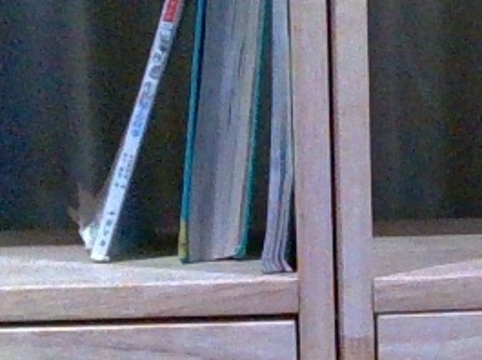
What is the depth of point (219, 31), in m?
0.421
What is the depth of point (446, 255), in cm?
42.9
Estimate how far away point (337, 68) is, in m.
0.359
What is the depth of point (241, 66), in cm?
42.4
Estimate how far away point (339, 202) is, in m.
0.363
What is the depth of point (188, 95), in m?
0.426
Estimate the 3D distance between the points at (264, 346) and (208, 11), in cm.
19.9
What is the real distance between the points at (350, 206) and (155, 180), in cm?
13.1
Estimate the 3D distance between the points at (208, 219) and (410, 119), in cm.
44.1
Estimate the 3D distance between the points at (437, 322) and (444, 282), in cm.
2.4
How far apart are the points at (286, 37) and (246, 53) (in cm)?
6.2
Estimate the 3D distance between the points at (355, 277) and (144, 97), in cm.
17.9
